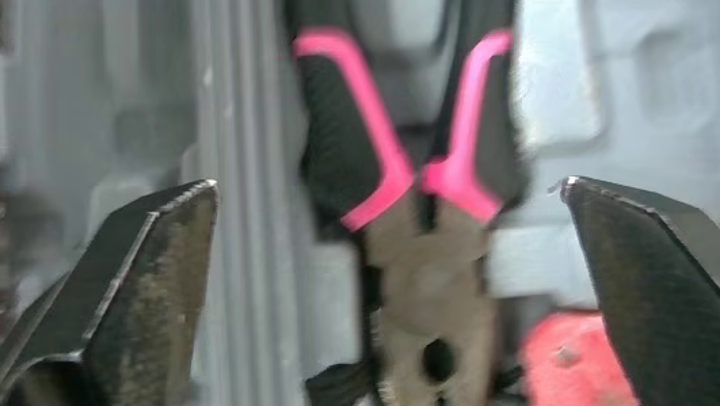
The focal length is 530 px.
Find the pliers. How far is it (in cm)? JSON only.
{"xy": [419, 231], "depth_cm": 11.9}
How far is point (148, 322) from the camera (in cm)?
6.7
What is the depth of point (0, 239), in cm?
13.0
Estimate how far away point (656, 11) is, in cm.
12.6
